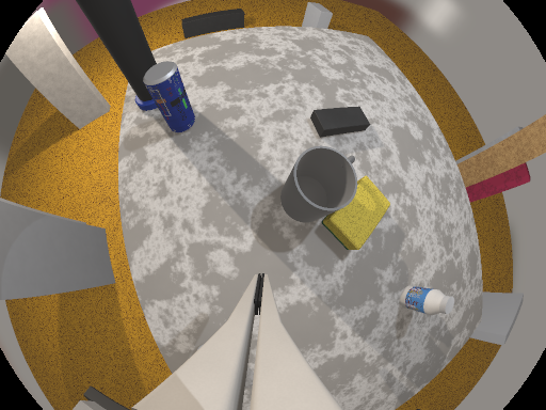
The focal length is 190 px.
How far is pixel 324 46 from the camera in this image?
0.424 meters

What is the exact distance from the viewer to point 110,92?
1.279 m

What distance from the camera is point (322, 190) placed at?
0.310 metres

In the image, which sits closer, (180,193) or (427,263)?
(180,193)

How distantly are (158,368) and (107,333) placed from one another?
0.493m

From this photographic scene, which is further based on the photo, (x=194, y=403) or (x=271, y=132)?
(x=271, y=132)

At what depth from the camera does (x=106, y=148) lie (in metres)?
1.151

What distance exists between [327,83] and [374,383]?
2.262 ft

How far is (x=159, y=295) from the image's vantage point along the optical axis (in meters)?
0.247

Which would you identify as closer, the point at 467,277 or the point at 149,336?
the point at 467,277

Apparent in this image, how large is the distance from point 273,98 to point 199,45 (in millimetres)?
310

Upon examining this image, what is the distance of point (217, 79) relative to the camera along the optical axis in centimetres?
34.8

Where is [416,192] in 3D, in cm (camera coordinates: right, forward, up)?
(31.8, 34.1, 2.7)

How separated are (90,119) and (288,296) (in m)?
2.274

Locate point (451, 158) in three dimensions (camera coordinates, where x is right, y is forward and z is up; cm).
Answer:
(54.7, 39.2, 14.2)

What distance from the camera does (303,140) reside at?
33.3 cm

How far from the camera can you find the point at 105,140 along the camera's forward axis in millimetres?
1165
